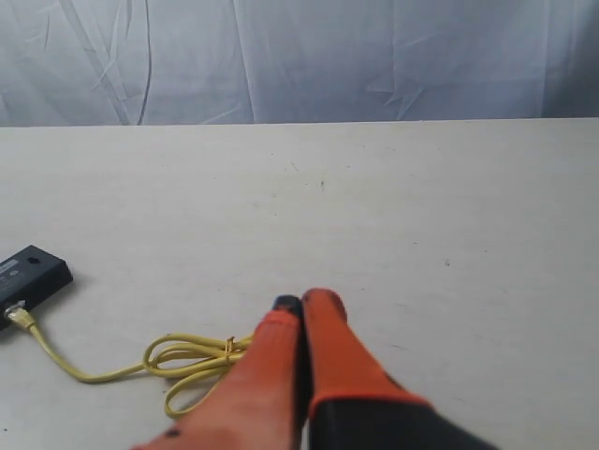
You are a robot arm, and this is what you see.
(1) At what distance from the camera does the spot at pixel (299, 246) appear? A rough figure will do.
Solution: about 44 centimetres
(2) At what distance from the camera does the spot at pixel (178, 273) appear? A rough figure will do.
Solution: about 42 centimetres
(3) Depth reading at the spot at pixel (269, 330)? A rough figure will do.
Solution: about 10 centimetres
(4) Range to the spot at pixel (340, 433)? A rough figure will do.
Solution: about 6 centimetres
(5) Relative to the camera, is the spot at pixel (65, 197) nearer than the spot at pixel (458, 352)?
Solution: nope
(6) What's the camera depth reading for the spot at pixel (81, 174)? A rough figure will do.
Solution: about 61 centimetres
